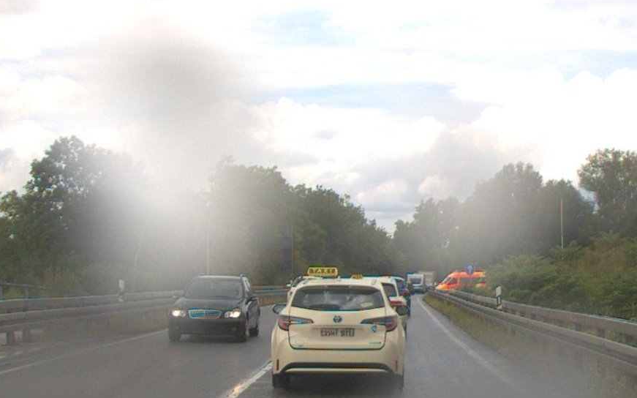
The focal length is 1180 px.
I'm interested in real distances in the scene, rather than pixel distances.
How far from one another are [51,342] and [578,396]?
40.6 feet

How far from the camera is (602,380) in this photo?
52.6 ft

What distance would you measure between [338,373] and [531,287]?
138 feet

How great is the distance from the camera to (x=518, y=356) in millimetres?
21748

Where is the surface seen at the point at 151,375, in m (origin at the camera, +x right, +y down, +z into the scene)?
(-2.49, 2.51, 17.70)

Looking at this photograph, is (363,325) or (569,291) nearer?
(363,325)

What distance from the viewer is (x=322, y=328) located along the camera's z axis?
14666 mm

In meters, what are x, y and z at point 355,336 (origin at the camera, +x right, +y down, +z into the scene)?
(0.46, 1.62, 14.66)

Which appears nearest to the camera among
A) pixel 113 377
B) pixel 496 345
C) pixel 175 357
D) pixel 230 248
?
pixel 113 377

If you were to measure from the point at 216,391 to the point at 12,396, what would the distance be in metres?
2.52

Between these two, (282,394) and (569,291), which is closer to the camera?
(282,394)

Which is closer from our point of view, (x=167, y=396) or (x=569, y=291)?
(x=167, y=396)

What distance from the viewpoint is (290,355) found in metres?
14.7

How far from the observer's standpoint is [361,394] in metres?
15.2

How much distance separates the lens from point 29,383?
16.4 m

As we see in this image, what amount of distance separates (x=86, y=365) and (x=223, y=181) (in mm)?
58938

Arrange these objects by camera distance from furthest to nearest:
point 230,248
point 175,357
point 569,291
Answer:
point 230,248, point 569,291, point 175,357

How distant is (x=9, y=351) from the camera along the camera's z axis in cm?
2118

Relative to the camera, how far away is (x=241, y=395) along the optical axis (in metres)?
14.9

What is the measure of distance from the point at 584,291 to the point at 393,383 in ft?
139

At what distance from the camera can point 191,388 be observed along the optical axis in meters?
15.8

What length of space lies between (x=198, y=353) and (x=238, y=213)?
188 ft

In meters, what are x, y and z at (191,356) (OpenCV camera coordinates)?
(-2.32, 2.76, 21.77)
